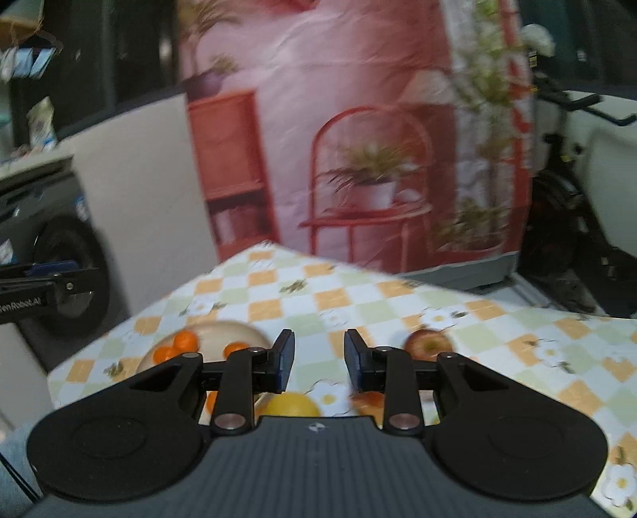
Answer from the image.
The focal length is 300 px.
Estimate how far from the lens the spot at pixel (395, 237) is.
99.5 cm.

Depth estimate for the spot at pixel (555, 285), please.
104.9 cm.

Who is nearer to the camera, the spot at pixel (263, 11) or the spot at pixel (474, 220)?
The spot at pixel (263, 11).

Which of the two, the spot at pixel (199, 202) or the spot at pixel (376, 212), is further from the camera?
The spot at pixel (199, 202).

